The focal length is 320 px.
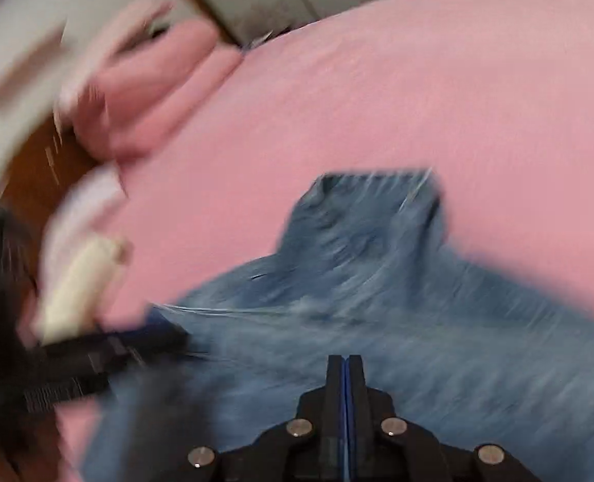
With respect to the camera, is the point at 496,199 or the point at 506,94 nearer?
the point at 496,199

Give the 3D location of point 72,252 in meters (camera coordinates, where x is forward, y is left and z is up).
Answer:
(0.746, 0.657, -0.009)

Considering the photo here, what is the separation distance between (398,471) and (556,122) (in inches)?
10.62

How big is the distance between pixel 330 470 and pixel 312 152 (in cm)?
31.8

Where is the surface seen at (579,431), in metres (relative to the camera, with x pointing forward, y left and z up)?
(0.069, -0.110, -0.073)

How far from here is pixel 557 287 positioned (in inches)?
4.73

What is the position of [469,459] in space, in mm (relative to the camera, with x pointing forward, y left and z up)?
(56, -42, -54)

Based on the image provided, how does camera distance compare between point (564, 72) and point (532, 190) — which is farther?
point (564, 72)

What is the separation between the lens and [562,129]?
0.559ft

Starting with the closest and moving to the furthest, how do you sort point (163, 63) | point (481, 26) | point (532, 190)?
1. point (532, 190)
2. point (481, 26)
3. point (163, 63)

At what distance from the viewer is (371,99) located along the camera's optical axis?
1.146 feet

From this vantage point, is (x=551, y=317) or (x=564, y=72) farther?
(x=564, y=72)

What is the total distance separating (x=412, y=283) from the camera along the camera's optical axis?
163 mm

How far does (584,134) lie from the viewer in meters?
0.156

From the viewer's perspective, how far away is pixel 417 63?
1.167 ft

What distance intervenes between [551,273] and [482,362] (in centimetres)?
6.7

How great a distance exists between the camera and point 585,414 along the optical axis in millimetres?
71

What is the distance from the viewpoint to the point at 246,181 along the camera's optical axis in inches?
15.23

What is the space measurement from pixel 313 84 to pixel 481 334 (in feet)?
1.612

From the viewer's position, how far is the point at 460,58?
31.3 cm

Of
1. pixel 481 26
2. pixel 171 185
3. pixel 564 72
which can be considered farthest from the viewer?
pixel 171 185

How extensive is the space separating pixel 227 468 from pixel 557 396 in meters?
0.127

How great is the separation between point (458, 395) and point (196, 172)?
534mm
